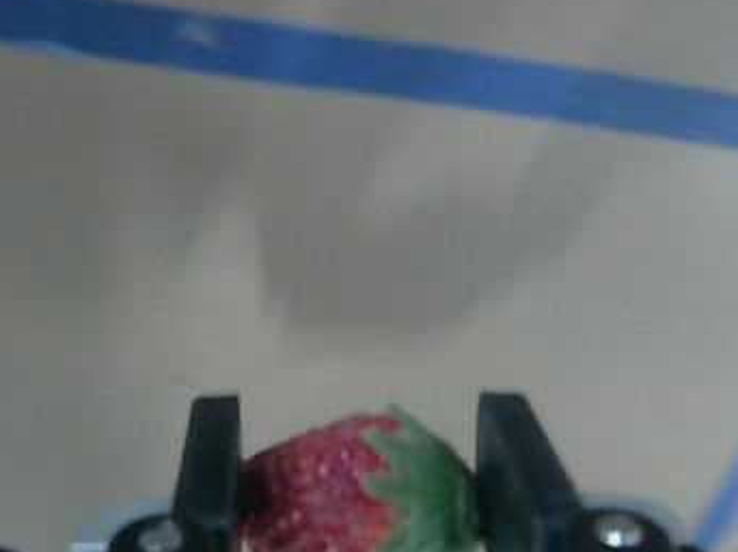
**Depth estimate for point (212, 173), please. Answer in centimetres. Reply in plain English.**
The z-distance from the camera to point (212, 173) is 16.8 centimetres.

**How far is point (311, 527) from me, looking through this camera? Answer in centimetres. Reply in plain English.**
From where the picture was taken, point (311, 527) is about 13.4 centimetres away.

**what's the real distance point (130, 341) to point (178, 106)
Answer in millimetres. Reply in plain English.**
The 3D distance between point (130, 341) and point (178, 106) comes to 51 millimetres.

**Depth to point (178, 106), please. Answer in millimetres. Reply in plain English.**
The camera sees point (178, 106) at a depth of 160 millimetres.

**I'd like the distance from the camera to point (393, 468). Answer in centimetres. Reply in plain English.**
Measured from the camera, point (393, 468) is 13.7 centimetres away.

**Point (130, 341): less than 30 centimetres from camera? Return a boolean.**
True

